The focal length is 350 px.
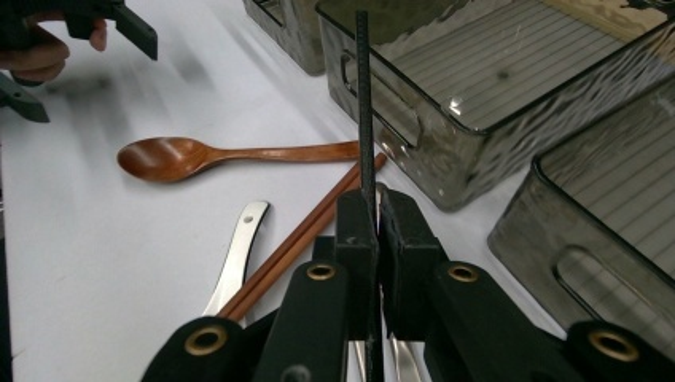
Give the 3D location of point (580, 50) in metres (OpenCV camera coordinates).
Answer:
(0.211, -0.123, 0.298)

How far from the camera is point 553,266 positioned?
0.528ft

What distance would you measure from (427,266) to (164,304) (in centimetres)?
19.2

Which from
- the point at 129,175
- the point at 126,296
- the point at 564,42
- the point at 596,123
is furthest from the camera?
the point at 564,42

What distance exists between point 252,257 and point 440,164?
0.128 m

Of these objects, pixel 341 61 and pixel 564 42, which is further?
pixel 564 42

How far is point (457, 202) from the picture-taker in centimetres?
21.3

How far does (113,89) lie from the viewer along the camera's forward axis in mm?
332

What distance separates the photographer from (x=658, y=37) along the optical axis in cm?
19.3

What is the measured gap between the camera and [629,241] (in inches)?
7.87

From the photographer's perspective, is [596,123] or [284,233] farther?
[284,233]

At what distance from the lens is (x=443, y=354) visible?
0.205ft

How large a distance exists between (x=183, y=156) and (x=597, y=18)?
378 millimetres

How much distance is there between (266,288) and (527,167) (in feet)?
0.619

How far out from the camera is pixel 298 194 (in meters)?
0.241

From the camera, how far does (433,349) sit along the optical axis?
0.068 m

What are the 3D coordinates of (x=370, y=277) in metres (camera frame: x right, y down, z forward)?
(0.007, 0.018, 0.071)
